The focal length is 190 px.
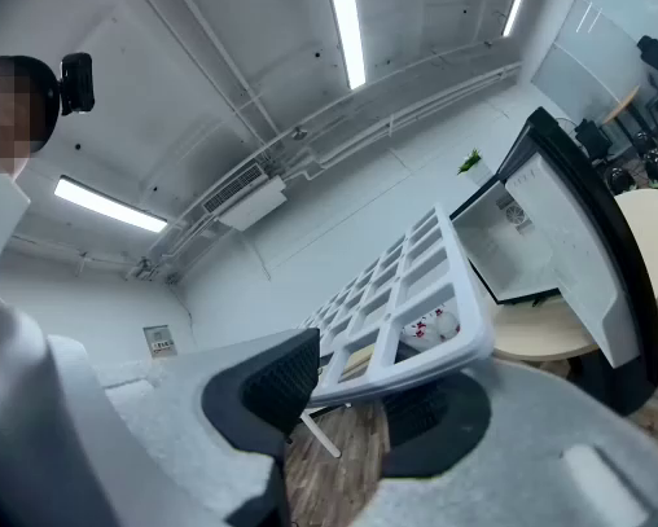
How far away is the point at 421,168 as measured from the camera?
2487 mm

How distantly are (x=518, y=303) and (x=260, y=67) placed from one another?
2.919 m

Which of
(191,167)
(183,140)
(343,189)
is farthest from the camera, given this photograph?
(343,189)

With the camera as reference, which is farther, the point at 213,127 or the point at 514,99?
the point at 514,99

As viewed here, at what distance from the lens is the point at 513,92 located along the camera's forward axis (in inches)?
82.89

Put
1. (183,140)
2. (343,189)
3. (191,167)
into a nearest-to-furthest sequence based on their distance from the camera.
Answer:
(183,140) < (191,167) < (343,189)

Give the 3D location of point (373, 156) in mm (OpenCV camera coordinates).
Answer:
(672, -1670, 2686)

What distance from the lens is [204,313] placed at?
2971 mm

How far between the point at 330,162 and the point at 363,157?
26.39 inches

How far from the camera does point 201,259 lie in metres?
3.116

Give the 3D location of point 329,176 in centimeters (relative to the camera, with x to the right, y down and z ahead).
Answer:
(-1.0, -132.2, 279.4)

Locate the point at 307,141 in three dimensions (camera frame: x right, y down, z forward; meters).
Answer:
(-0.329, -1.648, 2.361)

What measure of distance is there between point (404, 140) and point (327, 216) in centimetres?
180.0

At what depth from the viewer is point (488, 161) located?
2203 mm

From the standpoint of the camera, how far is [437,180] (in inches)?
94.76

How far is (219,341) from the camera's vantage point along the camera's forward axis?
284.2 centimetres

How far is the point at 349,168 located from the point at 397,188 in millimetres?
800

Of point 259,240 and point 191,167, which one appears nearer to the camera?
point 191,167

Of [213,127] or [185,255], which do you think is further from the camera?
[185,255]

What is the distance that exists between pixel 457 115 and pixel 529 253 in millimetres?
3466

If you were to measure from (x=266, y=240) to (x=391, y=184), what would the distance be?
80.37 inches

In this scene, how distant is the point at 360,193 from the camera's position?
2666 mm

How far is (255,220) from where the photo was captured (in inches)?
108.00
